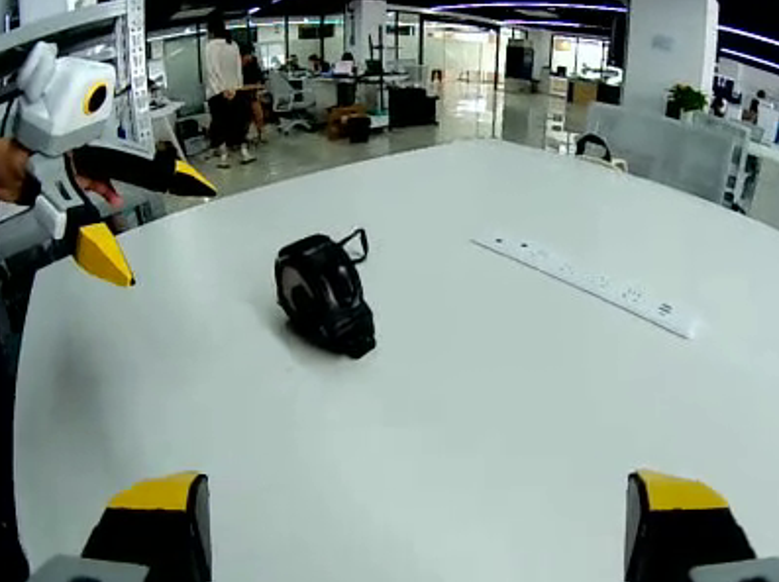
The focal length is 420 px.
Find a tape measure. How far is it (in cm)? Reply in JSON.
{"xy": [326, 292], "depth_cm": 31.8}
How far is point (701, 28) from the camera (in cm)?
341.5
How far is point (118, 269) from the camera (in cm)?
18.6
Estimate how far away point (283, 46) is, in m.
5.291
